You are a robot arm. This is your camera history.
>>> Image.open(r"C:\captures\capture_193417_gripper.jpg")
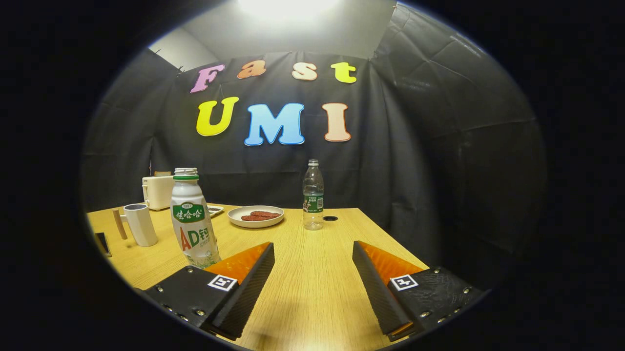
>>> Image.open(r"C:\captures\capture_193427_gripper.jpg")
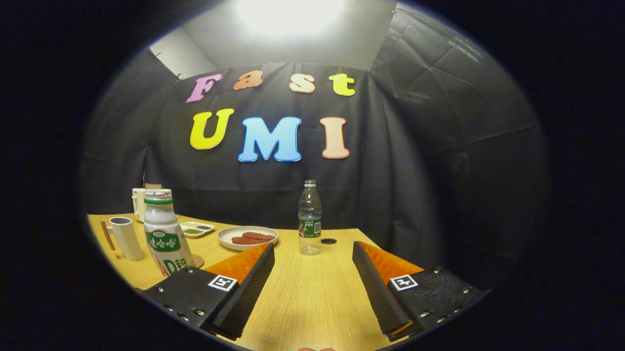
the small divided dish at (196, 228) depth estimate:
0.467 m
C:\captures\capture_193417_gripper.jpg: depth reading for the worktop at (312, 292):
0.174 m
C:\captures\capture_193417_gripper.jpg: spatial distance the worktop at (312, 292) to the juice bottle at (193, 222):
0.193 m
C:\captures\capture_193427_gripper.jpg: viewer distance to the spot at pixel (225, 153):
0.832 m
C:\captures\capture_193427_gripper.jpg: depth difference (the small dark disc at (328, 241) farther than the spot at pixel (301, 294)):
0.312 m
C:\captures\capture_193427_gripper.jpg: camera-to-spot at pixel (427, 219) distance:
0.559 m
